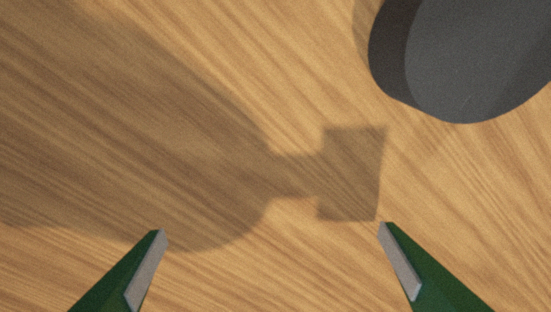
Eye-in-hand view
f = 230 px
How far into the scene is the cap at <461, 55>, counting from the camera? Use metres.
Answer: 0.067 metres
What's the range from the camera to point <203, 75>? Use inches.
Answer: 3.7 inches
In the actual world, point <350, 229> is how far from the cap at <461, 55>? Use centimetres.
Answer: 9.7 centimetres
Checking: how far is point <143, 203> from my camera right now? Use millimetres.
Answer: 122 millimetres
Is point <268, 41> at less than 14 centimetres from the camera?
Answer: Yes
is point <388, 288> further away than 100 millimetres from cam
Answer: Yes
